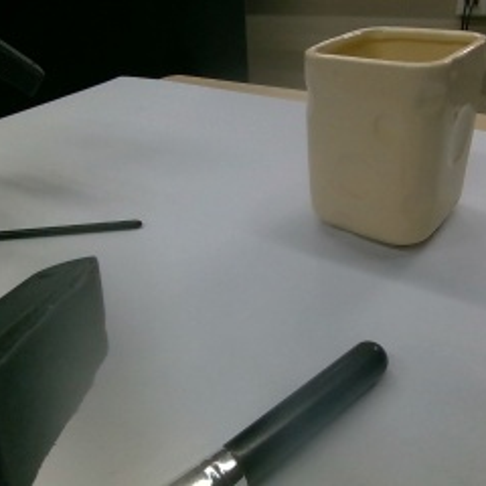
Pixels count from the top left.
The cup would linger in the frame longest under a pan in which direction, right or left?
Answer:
right
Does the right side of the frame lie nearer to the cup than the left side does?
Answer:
yes
